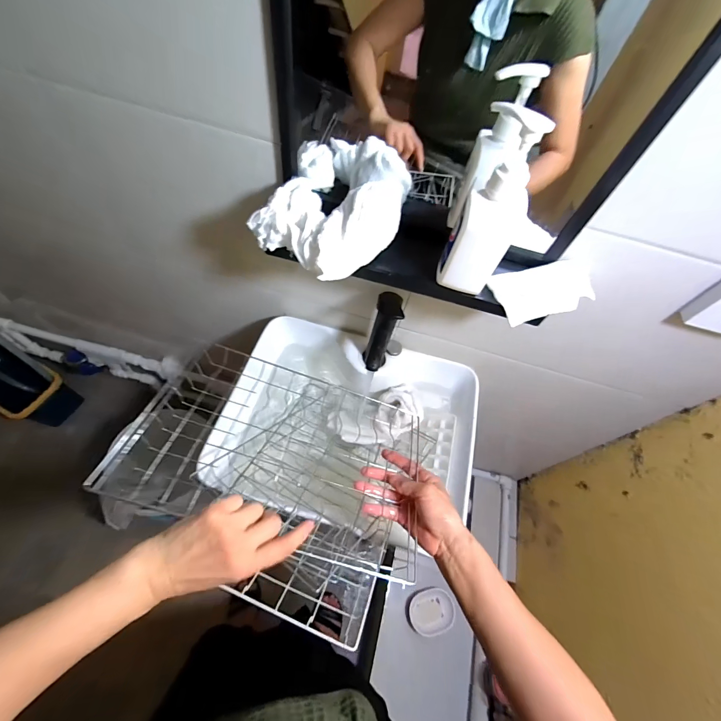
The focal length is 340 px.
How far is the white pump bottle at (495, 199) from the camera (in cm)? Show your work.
Opposite edges: (527, 107), (463, 293)
Physical size ≈ 21.6 cm
Size in the image = √((527 - 463)² + (293 - 107)²) = 197 px
Distance = focal length × physical size / size in the image = 340 × 21.6 / 197 = 37.3 cm
